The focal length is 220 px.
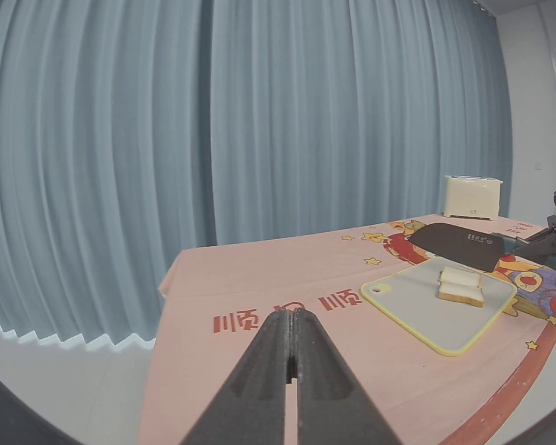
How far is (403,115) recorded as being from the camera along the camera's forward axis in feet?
4.049

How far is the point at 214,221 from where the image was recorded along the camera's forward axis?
1.087 m

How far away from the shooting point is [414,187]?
1400 mm

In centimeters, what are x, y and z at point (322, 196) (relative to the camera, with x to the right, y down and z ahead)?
(24.8, -14.2, 122.0)

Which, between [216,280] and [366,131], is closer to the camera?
[216,280]

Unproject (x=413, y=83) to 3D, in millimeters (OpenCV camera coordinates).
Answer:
(918, -921, 1192)

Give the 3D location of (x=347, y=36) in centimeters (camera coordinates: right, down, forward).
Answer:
(40.2, -107.7, 100.8)

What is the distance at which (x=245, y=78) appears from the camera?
3.084ft

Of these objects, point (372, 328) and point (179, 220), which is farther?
point (179, 220)

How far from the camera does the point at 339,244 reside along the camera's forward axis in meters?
0.591

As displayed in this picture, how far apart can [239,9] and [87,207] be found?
4.094 feet

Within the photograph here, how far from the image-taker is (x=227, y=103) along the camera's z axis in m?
0.943

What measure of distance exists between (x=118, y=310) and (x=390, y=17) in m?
2.529

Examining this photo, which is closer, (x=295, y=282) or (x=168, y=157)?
(x=295, y=282)

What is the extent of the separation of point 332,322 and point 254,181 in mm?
863

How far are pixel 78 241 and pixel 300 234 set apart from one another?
1168 mm

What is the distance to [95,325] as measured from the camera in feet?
3.615

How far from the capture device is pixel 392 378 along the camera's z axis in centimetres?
20.3

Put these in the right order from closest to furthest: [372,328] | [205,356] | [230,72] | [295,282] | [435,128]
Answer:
[205,356]
[372,328]
[295,282]
[230,72]
[435,128]

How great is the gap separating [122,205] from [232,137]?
2.040 feet

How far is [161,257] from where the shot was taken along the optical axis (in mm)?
1031

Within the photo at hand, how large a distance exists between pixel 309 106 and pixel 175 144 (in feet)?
2.307

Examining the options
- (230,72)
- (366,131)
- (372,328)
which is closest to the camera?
(372,328)
